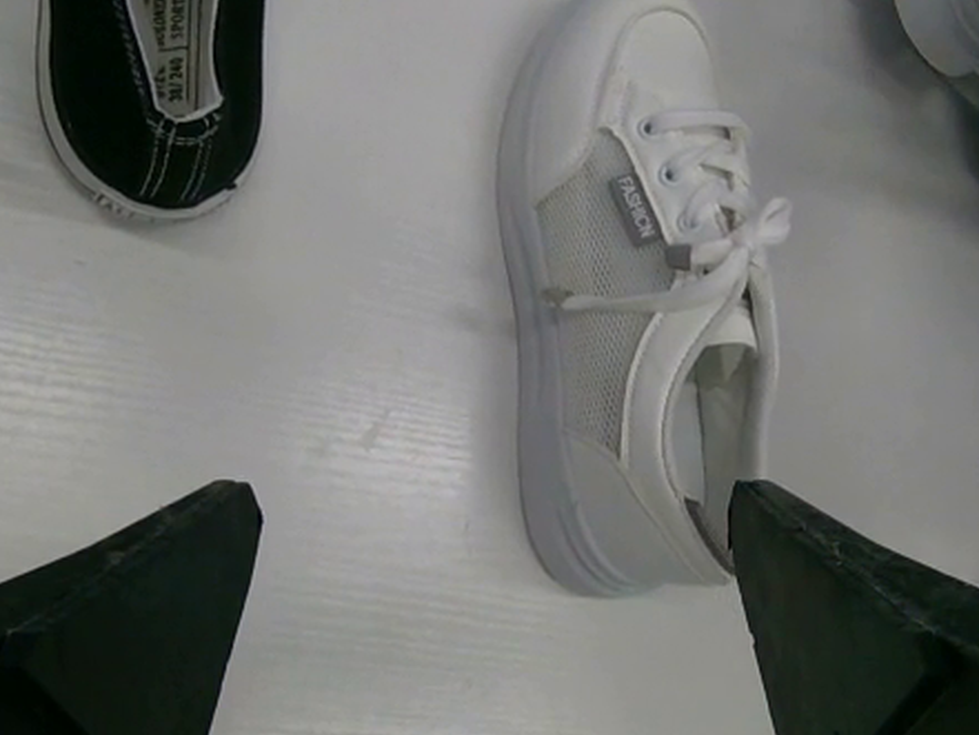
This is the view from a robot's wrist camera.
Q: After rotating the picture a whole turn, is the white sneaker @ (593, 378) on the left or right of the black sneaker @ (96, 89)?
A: right
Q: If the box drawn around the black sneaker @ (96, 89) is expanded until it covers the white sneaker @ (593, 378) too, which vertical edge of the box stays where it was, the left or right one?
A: left
